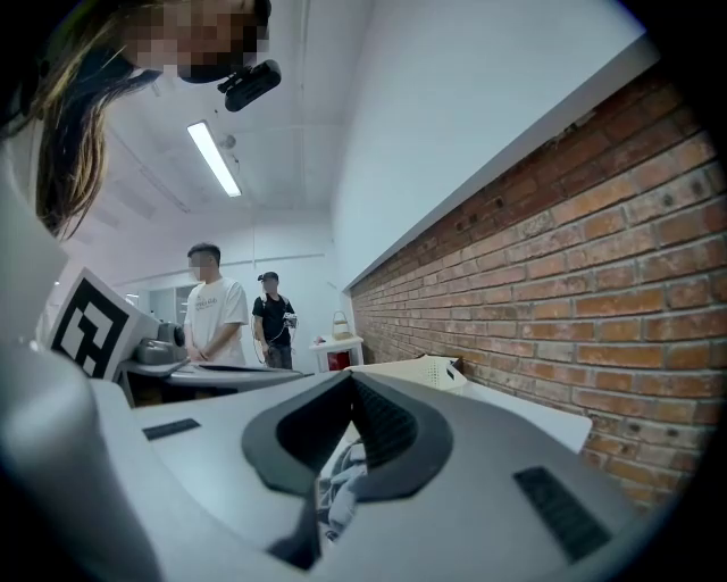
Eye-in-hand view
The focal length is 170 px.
1. closer one? the spot at 307,227 / the spot at 471,290
spot at 471,290
2. Q: distance between the spot at 256,186 and the spot at 303,226, in metres? A rough figure will do. Number only.
1.0
3. How far away from the viewer does the spot at 344,248 sit, in metres? A rough figure will do. Number only.
2.2
4. How far away from the viewer does the spot at 256,186 sit, in metres? A rough figure will do. Number only.
2.2
5. Compute the depth of the spot at 252,302 in camera coordinates. Use metres. A rough figure will do. Number only.
2.6
6. Find the distance between the spot at 344,248 and the spot at 252,302. Use metres. A rough figure will do. Number only.
1.8
7. How much is the distance from the spot at 270,221 to the spot at 307,227, in metres? A rough figure will do. Number only.
0.7
8. Can you tell how far the spot at 303,226 is from the camera, in metres? A rough figure will do. Number only.
2.9
